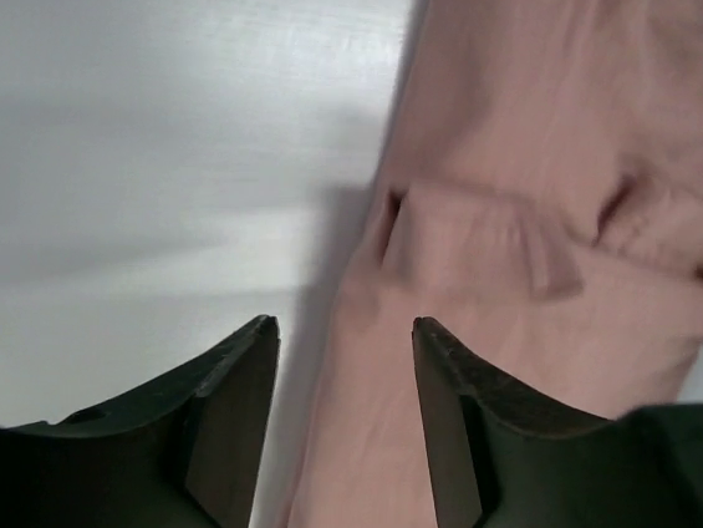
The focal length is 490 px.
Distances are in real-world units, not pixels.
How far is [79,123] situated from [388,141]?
104 millimetres

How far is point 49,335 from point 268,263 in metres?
0.077

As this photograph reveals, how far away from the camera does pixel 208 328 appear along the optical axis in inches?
7.23

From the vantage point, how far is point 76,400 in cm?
17.4

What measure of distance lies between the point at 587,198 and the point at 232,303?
167 millimetres

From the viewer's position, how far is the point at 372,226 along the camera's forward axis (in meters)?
0.190

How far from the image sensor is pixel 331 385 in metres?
0.205

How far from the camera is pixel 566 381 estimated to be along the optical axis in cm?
25.9

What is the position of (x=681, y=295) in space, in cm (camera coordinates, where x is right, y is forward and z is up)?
(18.2, 26.2, -1.7)

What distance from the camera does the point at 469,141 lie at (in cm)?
19.1

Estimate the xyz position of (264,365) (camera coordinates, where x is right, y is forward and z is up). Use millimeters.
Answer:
(-23, 130, -27)

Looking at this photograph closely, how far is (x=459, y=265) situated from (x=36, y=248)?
152mm

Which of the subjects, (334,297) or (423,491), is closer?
(334,297)

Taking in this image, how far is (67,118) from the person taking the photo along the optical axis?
14.7cm

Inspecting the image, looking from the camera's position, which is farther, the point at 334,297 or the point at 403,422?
the point at 403,422

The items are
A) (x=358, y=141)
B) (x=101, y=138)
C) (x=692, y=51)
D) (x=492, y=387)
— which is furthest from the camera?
(x=692, y=51)

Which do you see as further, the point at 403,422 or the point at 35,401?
the point at 403,422

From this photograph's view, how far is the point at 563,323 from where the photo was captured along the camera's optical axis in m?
0.241

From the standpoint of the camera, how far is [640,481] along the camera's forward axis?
1.35 inches

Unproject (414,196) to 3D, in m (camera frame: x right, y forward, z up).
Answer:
(0.024, 0.187, 0.026)

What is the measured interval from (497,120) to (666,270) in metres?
0.142

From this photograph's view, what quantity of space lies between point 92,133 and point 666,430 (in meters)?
0.163

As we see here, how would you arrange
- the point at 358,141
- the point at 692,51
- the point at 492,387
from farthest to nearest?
the point at 692,51, the point at 358,141, the point at 492,387
